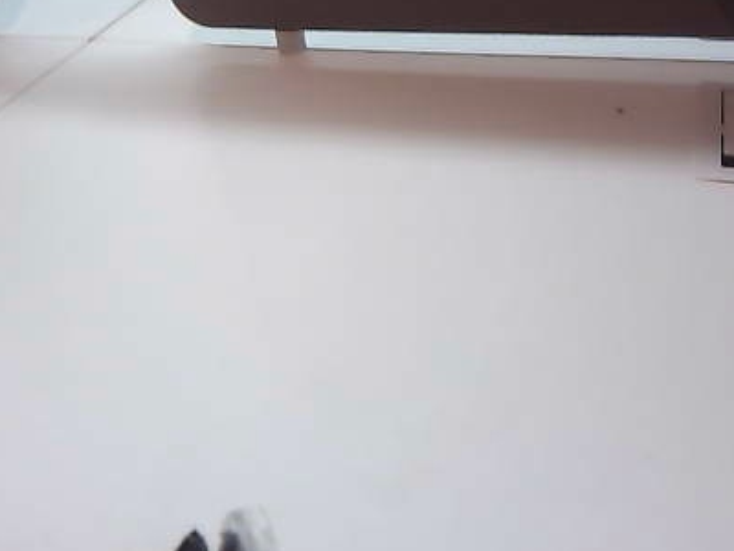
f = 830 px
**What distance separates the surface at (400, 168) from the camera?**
51.6 cm

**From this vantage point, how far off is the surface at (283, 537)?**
31.8 cm

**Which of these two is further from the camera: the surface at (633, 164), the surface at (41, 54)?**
The surface at (41, 54)

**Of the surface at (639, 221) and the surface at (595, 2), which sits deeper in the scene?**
The surface at (595, 2)

